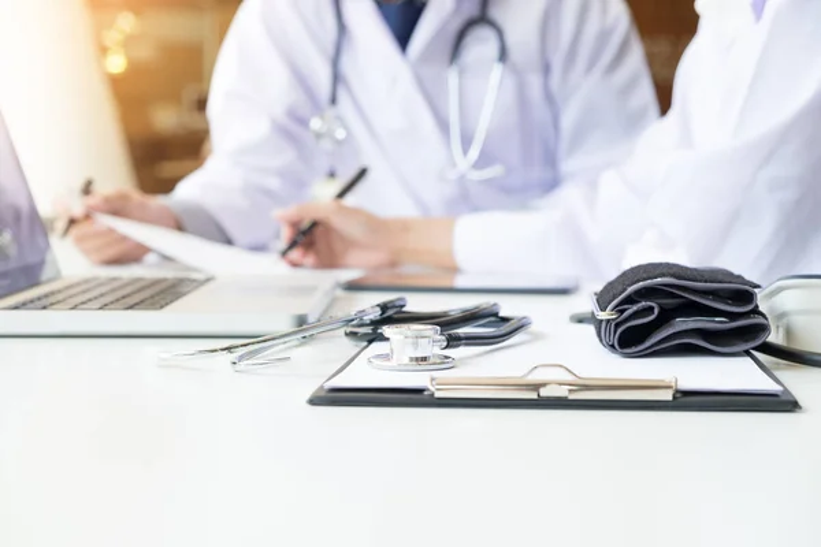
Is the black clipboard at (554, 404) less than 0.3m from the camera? no
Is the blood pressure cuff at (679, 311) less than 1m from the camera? yes
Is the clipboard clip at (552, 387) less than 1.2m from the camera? yes
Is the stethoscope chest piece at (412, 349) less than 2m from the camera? yes
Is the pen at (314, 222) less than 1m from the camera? no
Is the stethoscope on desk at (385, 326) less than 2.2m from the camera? yes
